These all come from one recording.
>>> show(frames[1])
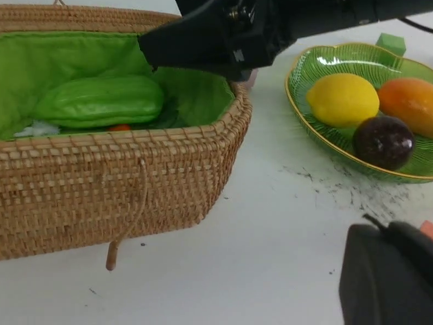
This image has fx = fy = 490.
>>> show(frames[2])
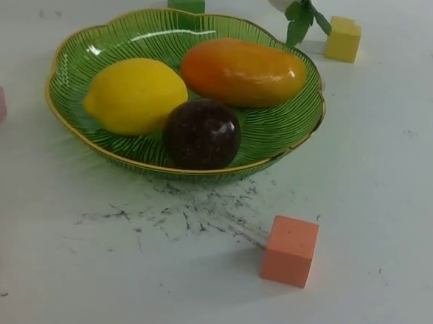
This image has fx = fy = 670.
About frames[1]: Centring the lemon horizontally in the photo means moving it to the left.
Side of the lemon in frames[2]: left.
